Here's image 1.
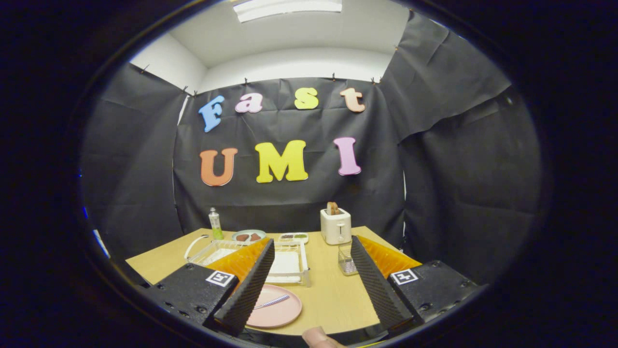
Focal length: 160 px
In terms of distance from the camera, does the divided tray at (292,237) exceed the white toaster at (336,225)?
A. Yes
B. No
A
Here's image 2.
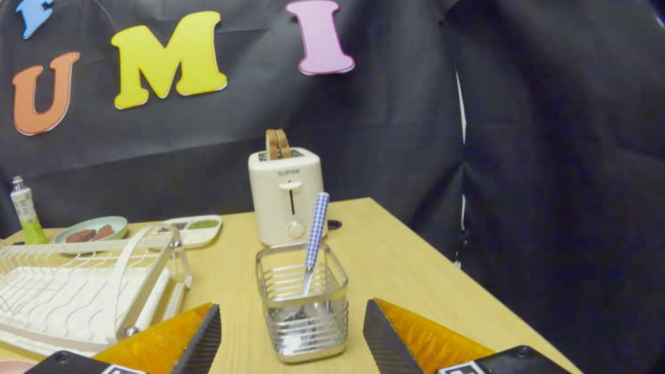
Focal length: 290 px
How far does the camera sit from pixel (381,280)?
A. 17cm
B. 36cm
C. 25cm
B
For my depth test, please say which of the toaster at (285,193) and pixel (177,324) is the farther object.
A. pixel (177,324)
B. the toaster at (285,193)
B
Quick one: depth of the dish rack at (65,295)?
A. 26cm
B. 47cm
A
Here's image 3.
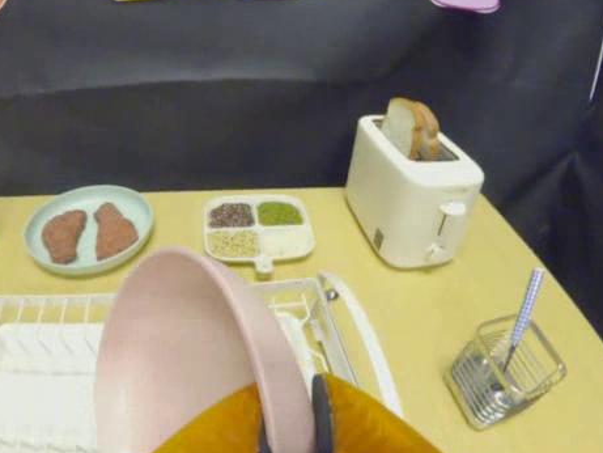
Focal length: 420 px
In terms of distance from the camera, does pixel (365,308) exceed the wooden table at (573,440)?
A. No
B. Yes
B
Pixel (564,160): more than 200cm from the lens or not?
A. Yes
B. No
B
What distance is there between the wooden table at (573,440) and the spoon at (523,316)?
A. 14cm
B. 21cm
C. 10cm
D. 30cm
B
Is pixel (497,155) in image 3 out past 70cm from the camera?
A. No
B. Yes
B
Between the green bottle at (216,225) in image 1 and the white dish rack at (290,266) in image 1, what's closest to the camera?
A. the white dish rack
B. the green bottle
A
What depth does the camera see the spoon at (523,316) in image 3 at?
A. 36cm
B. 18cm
A
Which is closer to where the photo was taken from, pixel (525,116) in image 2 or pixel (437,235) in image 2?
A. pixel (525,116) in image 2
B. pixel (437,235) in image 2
A
